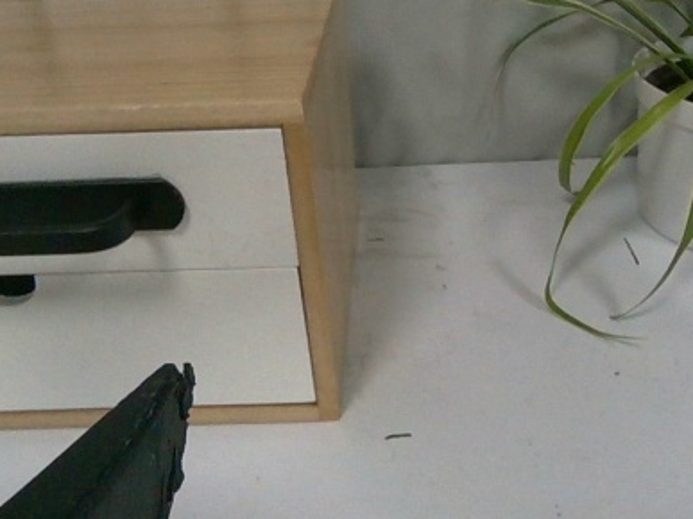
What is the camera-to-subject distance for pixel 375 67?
0.65 meters

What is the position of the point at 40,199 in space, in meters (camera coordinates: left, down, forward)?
(0.144, -0.029, 0.343)

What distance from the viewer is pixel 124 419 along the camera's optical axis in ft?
0.29

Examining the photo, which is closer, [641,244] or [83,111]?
[83,111]

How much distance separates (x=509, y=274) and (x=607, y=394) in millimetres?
139

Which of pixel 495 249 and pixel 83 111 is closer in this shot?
pixel 83 111

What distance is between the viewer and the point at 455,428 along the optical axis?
17.17 inches

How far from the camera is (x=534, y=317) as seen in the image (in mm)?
515

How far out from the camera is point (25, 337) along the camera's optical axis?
1.347ft

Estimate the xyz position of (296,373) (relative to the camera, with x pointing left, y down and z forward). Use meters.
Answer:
(0.028, 0.065, 0.423)

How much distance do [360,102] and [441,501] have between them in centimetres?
40.1

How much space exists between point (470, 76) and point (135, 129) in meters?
0.40

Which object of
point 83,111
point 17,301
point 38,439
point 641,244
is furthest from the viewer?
point 641,244

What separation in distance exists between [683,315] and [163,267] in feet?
1.19

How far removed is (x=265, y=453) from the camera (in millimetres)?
432

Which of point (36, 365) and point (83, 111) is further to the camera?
point (36, 365)

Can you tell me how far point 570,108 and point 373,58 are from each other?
0.642 feet

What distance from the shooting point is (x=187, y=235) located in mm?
363

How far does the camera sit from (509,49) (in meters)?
0.63

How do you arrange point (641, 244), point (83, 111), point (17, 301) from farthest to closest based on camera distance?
point (641, 244)
point (17, 301)
point (83, 111)

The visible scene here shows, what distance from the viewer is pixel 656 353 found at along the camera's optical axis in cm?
47.4

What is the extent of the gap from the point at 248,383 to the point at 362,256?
198 millimetres

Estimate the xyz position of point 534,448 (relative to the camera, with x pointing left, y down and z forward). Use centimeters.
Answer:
(-11.0, 11.0, 41.9)
